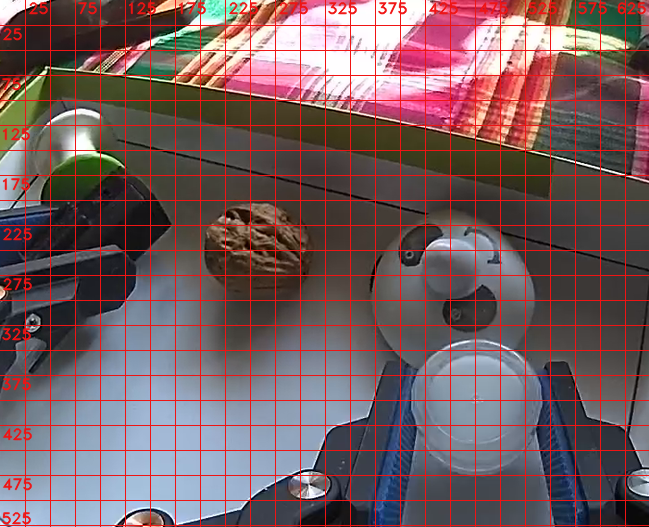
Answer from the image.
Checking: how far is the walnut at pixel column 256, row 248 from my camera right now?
Looks like 143 millimeters.
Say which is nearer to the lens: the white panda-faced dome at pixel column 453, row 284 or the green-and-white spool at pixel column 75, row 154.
I'd say the white panda-faced dome.
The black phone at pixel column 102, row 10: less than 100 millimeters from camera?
Nope.
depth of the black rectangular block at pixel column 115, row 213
Close to 156 millimeters.
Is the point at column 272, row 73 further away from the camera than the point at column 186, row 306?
Yep.
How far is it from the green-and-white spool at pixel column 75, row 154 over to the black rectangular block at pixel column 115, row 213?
I'd say 36 millimeters.
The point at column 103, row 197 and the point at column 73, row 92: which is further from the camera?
The point at column 73, row 92, it's more distant.
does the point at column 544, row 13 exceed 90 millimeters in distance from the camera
Yep.
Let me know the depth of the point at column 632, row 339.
The camera is 130 millimeters from the point at column 632, row 339.
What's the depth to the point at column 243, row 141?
It's about 177 millimeters away.
